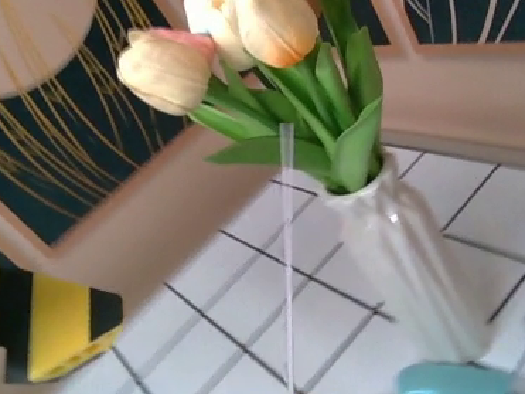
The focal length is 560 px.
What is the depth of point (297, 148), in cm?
31.0
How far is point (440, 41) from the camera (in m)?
0.558
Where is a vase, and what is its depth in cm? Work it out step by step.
Position in the image: (392, 238)
Opposite edges: (378, 292), (449, 245)
Size in pixels = √((449 - 378)² + (292 - 245)²) = 85 px
Actual size ≈ 5.6 cm
Depth = focal length · actual size / size in pixels = 560 · 5.6 / 85 = 36.9 cm
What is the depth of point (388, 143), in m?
0.695
